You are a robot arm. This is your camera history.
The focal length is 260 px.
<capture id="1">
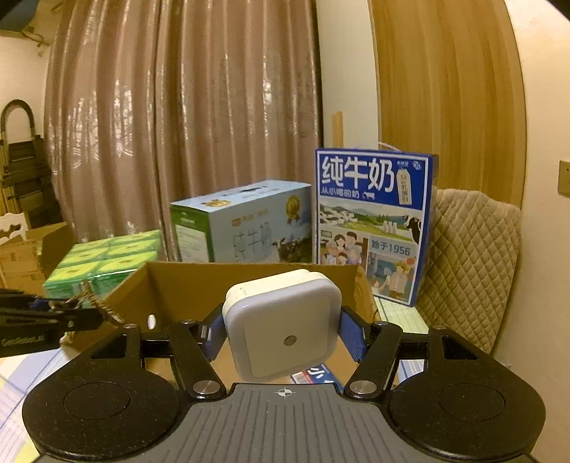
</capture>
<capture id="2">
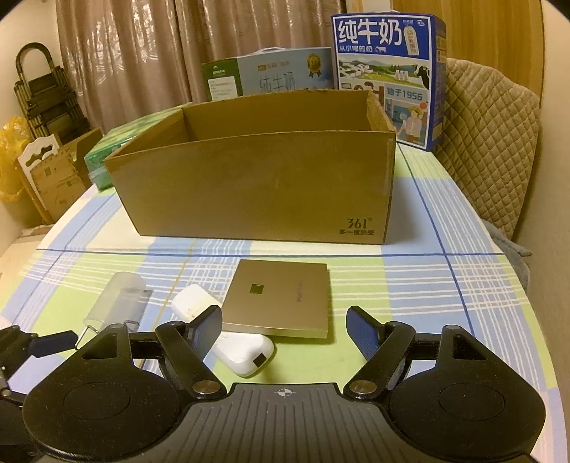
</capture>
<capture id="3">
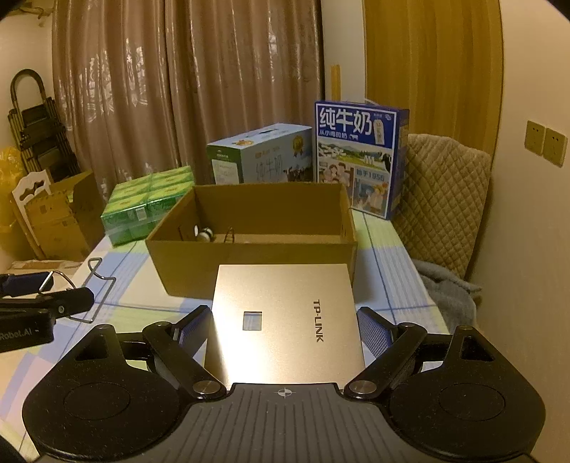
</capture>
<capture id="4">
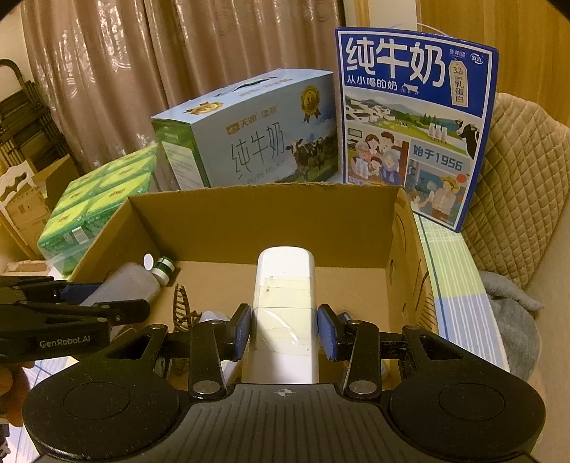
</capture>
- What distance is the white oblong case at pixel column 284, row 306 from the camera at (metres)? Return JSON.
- {"estimate_m": 0.141}
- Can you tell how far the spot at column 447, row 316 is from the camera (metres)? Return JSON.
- {"estimate_m": 0.266}
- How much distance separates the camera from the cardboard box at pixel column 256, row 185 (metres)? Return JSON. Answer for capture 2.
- {"estimate_m": 0.255}
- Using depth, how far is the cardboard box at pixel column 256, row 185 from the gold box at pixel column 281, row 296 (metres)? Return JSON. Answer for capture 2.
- {"estimate_m": 0.109}
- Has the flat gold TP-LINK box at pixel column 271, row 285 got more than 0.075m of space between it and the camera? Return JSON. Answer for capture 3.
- {"estimate": true}
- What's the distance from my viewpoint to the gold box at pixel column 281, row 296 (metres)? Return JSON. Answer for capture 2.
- {"estimate_m": 0.225}
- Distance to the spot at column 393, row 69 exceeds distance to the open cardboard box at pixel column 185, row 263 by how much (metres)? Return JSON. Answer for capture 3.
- {"estimate_m": 0.150}
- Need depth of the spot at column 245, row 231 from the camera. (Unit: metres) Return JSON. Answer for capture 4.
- {"estimate_m": 0.312}
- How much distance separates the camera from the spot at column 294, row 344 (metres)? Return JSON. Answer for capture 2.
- {"estimate_m": 0.207}
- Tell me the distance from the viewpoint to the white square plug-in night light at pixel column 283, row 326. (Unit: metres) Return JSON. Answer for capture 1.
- {"estimate_m": 0.114}
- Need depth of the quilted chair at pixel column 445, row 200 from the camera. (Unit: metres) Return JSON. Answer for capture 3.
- {"estimate_m": 0.707}
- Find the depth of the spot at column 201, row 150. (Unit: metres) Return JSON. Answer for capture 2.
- {"estimate_m": 0.236}
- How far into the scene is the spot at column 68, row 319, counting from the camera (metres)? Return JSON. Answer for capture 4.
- {"estimate_m": 0.110}
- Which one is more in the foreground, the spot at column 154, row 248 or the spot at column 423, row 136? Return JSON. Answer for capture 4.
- {"estimate": "spot at column 423, row 136"}
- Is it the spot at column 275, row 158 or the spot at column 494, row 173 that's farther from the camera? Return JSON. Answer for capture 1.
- {"estimate": "spot at column 275, row 158"}
